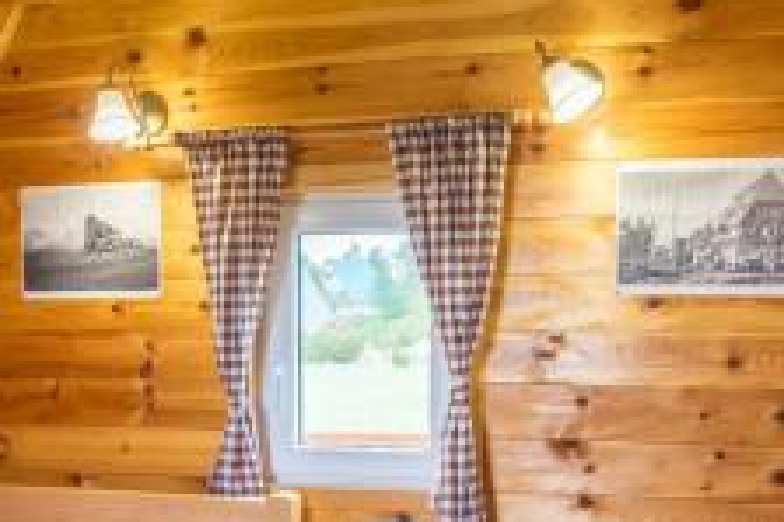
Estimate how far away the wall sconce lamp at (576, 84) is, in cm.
297.7
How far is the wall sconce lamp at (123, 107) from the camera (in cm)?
335.5
